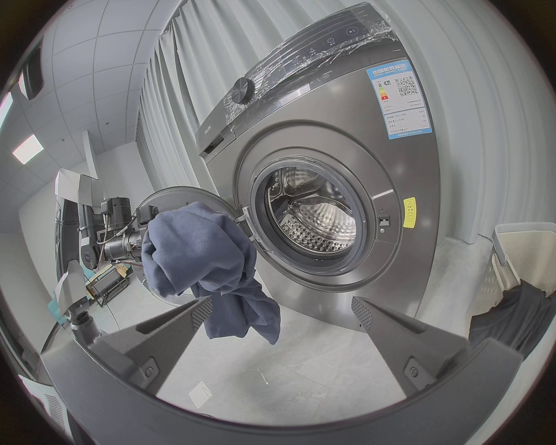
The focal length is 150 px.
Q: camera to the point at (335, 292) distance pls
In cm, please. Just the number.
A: 39.8
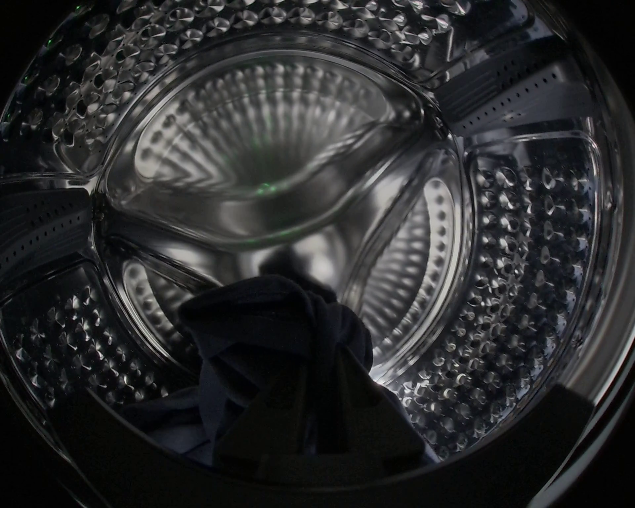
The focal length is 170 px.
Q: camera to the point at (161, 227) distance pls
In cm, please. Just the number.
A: 12.9
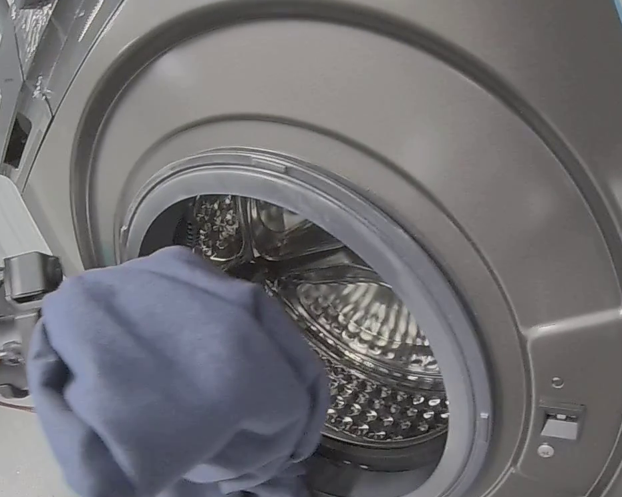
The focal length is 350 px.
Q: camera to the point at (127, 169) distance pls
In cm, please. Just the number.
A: 23.4
